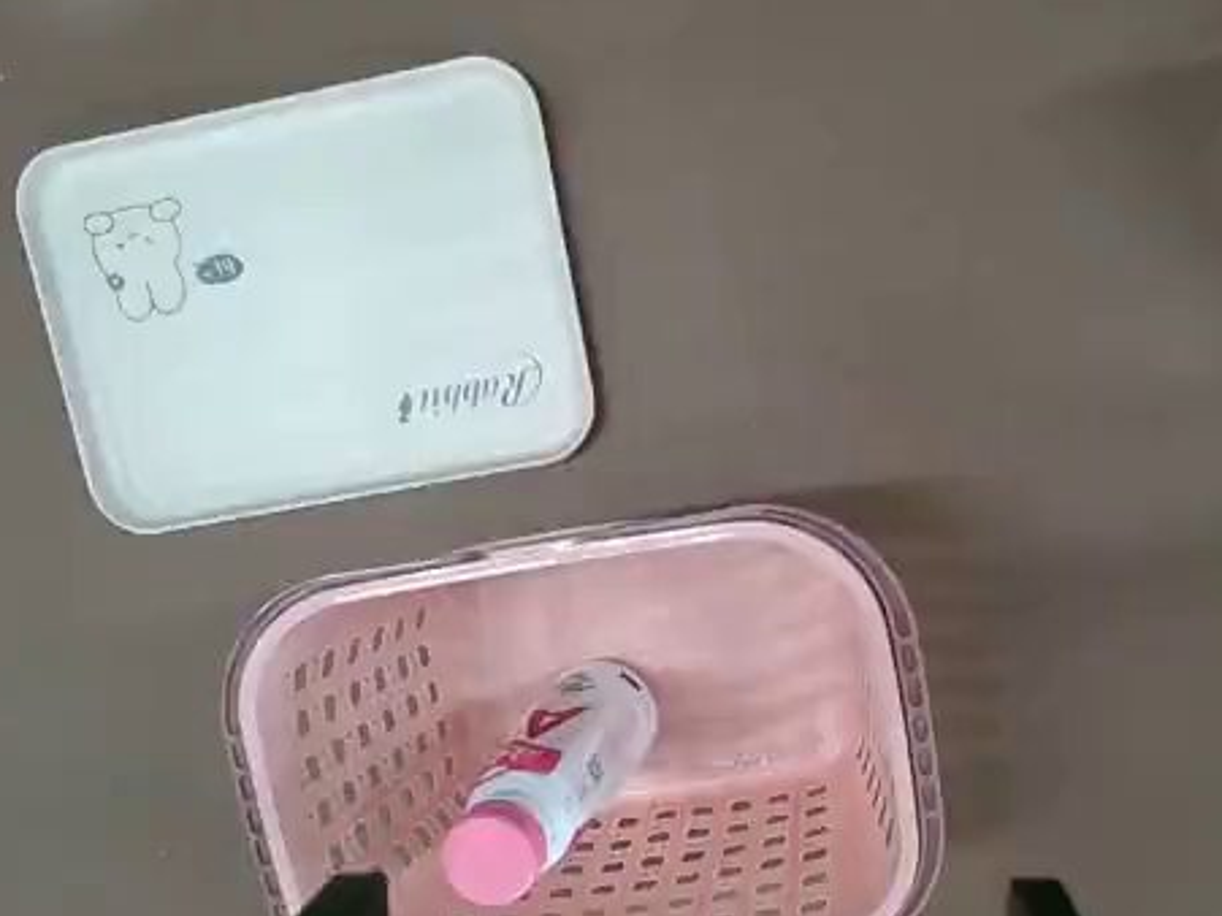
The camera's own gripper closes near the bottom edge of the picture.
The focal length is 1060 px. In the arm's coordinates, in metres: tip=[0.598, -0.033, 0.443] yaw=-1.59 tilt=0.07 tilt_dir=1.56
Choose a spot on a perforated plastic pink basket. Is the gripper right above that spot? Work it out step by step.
Perforated plastic pink basket: pixel (730, 855)
Going straight down, the gripper lands at: (812, 541)
Error right in the image ~ -0.039 m
Error up in the image ~ -0.155 m
Image right, in the arm's axes = (cos(yaw), sin(yaw)) = (cos(-1.59), sin(-1.59)) = (-0.019, -1.000)
Image up, in the arm's axes = (-sin(yaw), cos(yaw)) = (1.000, -0.019)
Move = error right * image right + error up * image up = -0.039 * (-0.019, -1.000) + (-0.155) * (1.000, -0.019) = (-0.154, 0.042) m
Target = tip + move = (0.598, -0.033) + (-0.154, 0.042) = (0.444, 0.009) m
Length of the move = sqrt((-0.154)**2 + 0.042**2) = 0.160 m
Lined up (within 0.02 m)? 0.160 >= 0.02, so no
